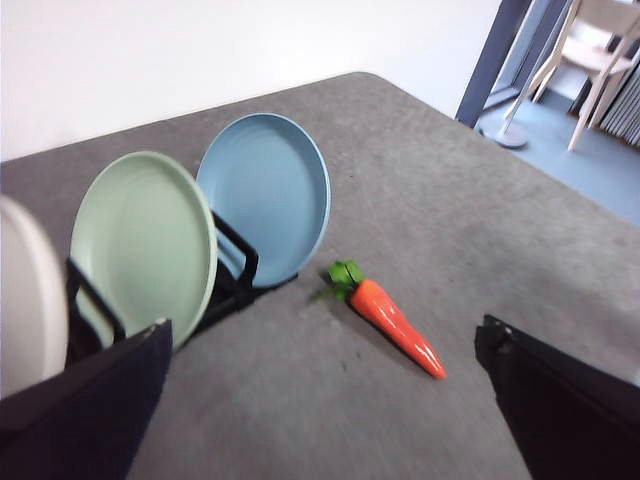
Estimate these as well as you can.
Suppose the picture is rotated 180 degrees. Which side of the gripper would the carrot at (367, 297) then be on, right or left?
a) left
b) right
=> a
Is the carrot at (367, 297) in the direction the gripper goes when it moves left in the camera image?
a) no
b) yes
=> a
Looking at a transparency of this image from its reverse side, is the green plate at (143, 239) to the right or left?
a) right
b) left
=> a
